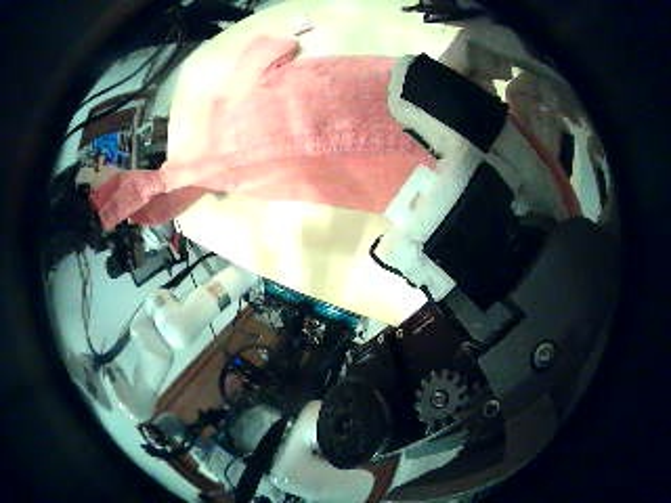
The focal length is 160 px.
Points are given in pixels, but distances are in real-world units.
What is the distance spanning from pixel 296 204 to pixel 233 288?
1.022 feet

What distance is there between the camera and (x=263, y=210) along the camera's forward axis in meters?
0.312

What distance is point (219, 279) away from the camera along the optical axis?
15.10 inches

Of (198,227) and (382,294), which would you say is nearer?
(382,294)

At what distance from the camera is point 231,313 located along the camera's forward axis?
1513mm

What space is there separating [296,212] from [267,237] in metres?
0.103

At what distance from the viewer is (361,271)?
293mm

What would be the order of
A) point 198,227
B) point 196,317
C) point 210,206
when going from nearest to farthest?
point 196,317 → point 210,206 → point 198,227

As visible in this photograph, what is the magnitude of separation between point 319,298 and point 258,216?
0.762 ft

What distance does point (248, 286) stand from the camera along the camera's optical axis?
0.447 metres

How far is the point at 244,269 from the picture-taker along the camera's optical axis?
0.442m

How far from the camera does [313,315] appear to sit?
1.528 feet

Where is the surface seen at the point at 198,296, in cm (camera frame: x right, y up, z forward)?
(-33.4, -12.6, 31.7)

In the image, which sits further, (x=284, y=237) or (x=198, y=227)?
(x=198, y=227)

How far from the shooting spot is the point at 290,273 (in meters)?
0.362

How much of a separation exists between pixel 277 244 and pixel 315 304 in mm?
223

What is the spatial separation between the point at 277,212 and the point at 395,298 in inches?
11.40

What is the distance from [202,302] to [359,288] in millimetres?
384

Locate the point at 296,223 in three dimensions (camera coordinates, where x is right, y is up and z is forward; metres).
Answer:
(-0.063, 0.046, 0.297)

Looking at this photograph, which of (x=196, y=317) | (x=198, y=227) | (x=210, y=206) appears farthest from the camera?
(x=198, y=227)

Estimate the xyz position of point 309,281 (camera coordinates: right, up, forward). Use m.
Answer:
(-0.046, -0.079, 0.352)

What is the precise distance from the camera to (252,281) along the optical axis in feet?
1.508
